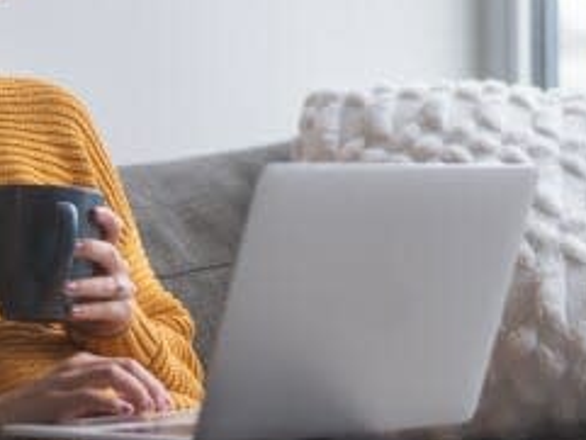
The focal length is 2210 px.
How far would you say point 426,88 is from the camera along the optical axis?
250cm

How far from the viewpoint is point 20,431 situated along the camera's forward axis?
64.5 inches

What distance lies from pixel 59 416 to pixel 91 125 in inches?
21.5

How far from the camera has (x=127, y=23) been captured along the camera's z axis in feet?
9.61

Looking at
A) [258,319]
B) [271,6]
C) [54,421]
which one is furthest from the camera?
[271,6]

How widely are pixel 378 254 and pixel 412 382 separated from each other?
151 millimetres

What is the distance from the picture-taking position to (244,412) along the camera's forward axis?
152cm

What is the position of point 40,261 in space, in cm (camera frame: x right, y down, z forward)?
(-20, 3, 178)

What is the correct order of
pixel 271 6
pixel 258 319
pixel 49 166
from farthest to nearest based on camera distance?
pixel 271 6, pixel 49 166, pixel 258 319

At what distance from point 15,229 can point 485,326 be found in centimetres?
38

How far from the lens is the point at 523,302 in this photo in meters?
2.33

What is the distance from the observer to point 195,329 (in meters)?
2.38

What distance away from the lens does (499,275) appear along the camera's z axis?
1.68 m

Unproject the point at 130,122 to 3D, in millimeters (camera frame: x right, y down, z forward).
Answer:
(-216, -129, 2933)

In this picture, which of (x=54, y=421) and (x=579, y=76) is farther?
(x=579, y=76)

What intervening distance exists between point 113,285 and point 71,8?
1.02 m

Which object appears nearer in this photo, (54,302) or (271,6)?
(54,302)

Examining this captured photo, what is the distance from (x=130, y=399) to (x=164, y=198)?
70 centimetres

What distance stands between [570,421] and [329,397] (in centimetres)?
78

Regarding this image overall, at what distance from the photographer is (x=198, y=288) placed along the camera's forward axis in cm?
241

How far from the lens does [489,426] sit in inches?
91.6

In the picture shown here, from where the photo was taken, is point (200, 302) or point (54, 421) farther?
point (200, 302)

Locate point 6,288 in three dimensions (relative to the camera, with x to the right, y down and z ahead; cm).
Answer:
(-23, 6, 179)
